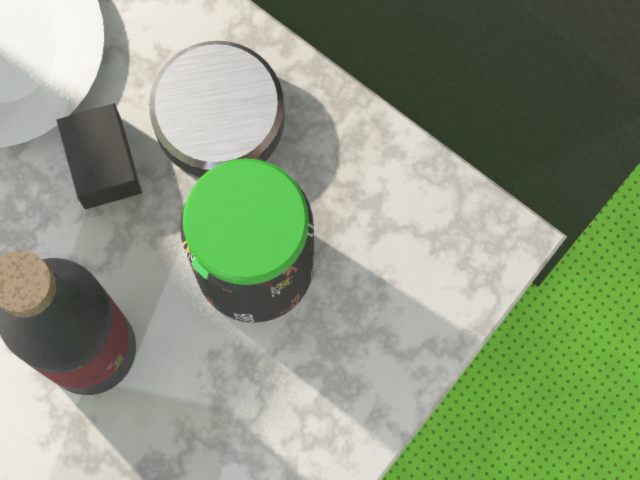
Query: What's the depth of the can at 216,106 in this frame?
Result: The can at 216,106 sits about 953 mm away.
Query: Looking at this photo, what's the depth of the block at 99,156?
Result: I'd say 947 mm.
Query: Tell me the distance from the viewpoint to the bottle at 63,323.
Result: Estimated at 783 mm.
Query: How far from the camera would you say point 187,214 is?
Result: Close to 835 mm.
Query: point 18,241 or point 271,216 nearer to camera
Result: Going with point 271,216.
Query: point 26,360 vs point 277,459, which is further away
Result: Point 277,459 is farther.
